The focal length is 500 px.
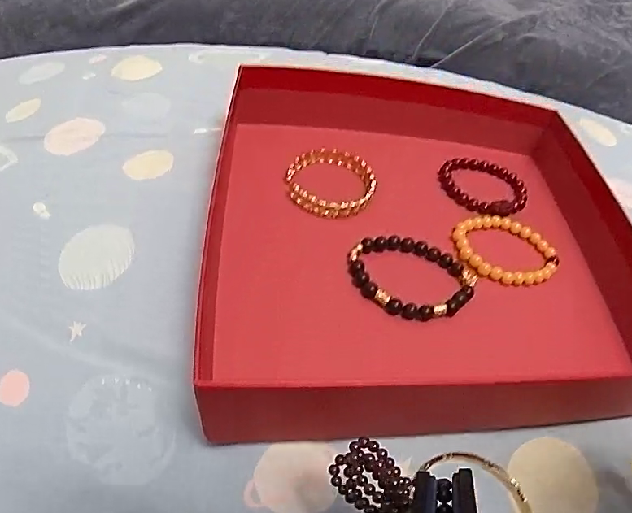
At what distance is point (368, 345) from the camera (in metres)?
0.240

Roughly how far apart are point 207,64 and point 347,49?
1.557 ft

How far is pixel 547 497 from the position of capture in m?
0.193

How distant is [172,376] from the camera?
0.721 feet

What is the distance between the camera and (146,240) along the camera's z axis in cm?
27.4

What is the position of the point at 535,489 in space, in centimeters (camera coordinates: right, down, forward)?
(9.9, 10.7, 19.6)

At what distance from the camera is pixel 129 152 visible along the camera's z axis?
1.075ft

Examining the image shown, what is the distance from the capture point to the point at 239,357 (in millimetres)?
227

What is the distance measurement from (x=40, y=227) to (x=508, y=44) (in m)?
0.847

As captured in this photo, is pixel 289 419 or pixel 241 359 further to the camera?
pixel 241 359

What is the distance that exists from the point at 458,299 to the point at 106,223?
20.8 centimetres

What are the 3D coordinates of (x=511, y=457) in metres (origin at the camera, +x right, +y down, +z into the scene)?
(0.089, 0.093, 0.207)

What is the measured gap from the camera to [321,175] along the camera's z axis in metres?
0.325

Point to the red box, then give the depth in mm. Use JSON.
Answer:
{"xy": [443, 409], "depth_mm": 189}

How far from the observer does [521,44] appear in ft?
2.746

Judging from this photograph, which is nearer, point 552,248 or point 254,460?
point 254,460

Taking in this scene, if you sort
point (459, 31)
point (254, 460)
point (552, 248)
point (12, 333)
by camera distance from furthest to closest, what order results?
point (459, 31) > point (552, 248) > point (12, 333) > point (254, 460)

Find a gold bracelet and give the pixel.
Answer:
(331, 183)

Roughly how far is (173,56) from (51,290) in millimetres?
274

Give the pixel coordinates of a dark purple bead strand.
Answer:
(366, 482)
